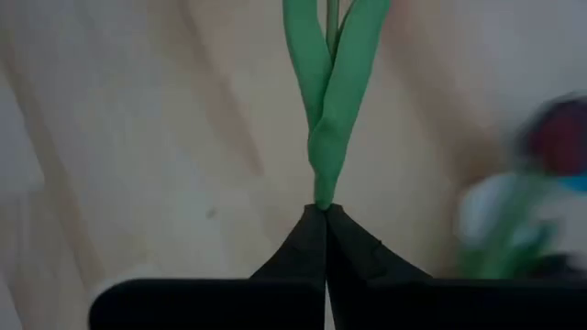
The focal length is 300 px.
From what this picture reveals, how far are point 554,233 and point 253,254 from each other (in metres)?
0.19

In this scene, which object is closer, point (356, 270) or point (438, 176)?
point (356, 270)

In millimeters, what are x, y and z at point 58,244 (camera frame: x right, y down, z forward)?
(-161, 53, 199)

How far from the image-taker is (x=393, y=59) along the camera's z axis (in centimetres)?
20.9

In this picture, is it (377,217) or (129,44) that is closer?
(377,217)

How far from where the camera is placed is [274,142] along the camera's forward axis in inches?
8.01

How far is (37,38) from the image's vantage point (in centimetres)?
21.9

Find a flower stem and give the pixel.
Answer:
(326, 137)

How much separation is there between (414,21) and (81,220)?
271 mm

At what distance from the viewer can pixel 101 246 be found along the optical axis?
0.650ft

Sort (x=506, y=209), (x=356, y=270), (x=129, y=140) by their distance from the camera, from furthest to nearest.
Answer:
(x=129, y=140) > (x=506, y=209) > (x=356, y=270)

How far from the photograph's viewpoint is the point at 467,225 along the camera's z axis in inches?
7.04

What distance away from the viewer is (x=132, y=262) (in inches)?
7.72

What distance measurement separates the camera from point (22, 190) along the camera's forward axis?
20.5cm

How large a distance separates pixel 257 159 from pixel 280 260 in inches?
5.58

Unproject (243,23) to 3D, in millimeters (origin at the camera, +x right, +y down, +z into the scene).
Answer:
(-38, -104, 215)

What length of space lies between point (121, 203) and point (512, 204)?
0.25 m

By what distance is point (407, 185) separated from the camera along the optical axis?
19.7 cm
